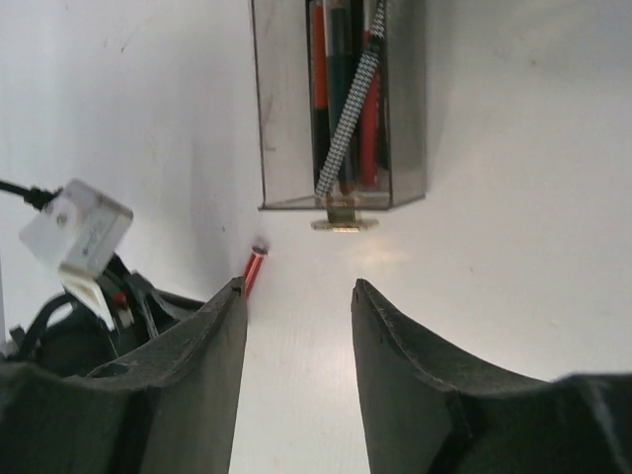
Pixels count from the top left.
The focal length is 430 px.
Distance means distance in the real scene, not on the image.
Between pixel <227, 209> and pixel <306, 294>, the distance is 0.10 m.
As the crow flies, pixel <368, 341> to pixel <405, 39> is 0.19 m.
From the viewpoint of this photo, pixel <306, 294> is 0.32 m away.
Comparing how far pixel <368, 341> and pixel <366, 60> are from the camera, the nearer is pixel <368, 341>.
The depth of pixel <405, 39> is 0.23 m.
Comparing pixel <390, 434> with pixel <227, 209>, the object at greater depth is pixel <227, 209>.
